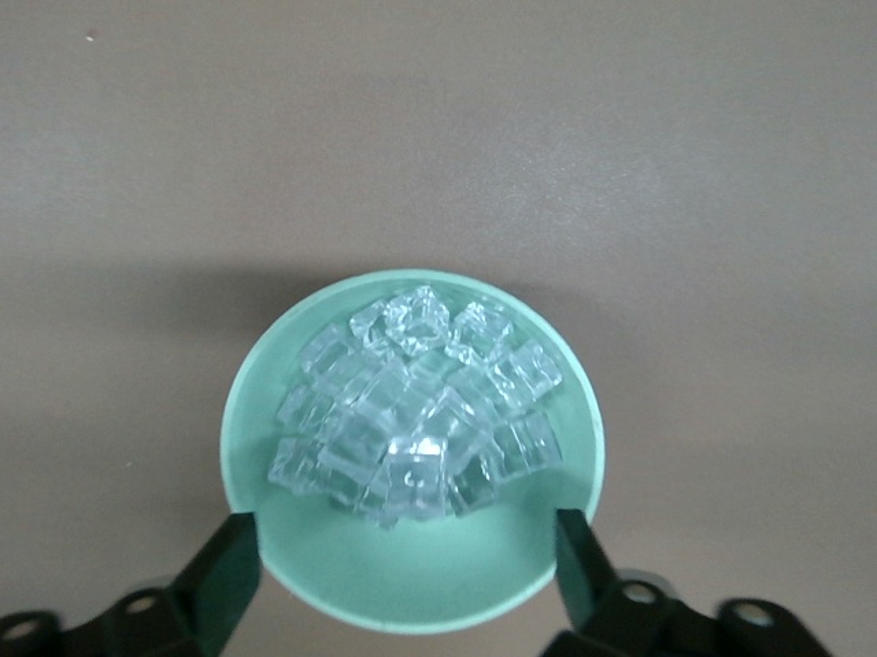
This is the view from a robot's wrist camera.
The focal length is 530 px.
Estimate the straight-line distance from the gripper tips to the pale green bowl at column 413, row 574.
5.9 centimetres
Can you confirm the jaws are lined up with the ice at column 413, row 418 to within 4 centimetres?
yep
